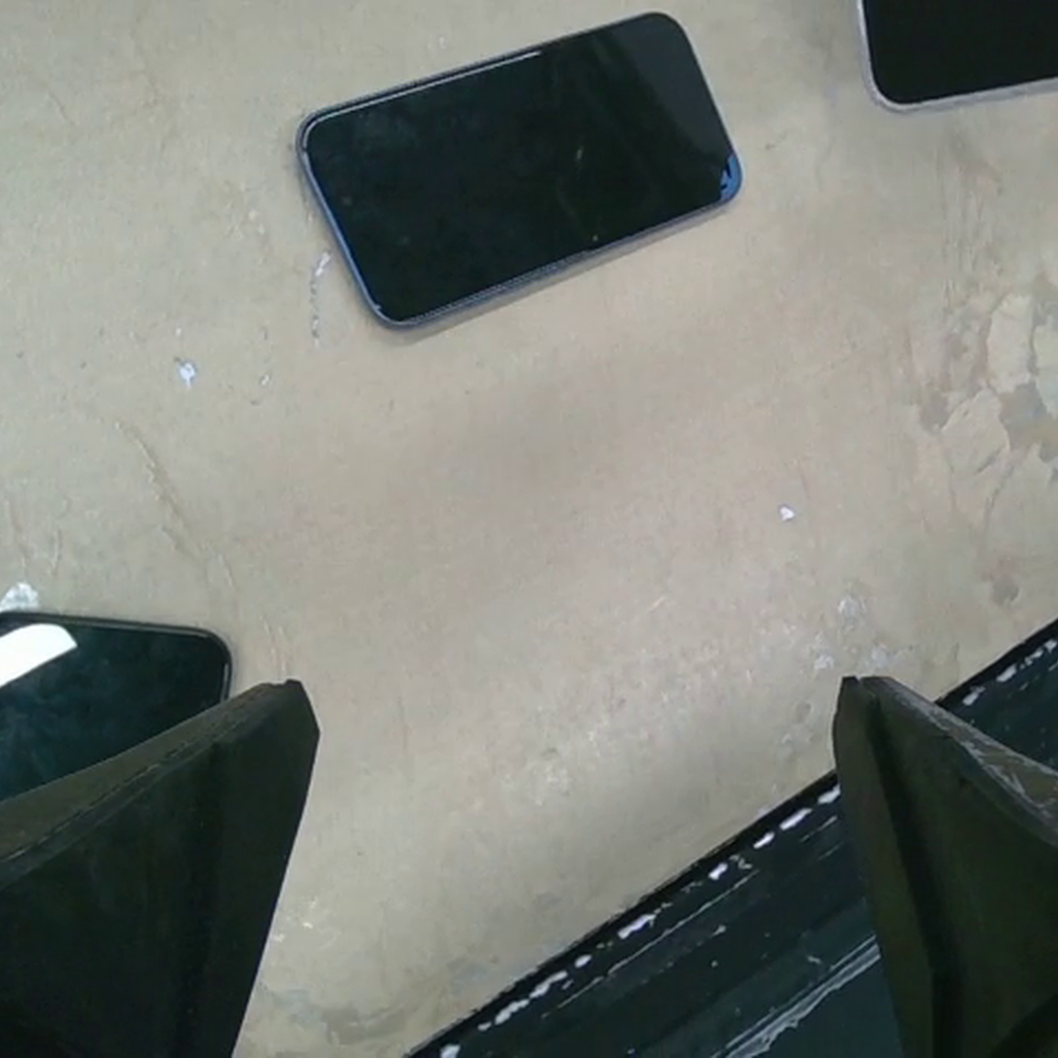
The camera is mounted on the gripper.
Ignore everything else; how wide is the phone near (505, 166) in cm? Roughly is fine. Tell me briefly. Probably around 7 centimeters.
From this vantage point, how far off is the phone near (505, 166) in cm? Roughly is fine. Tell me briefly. The depth is 31 centimeters.
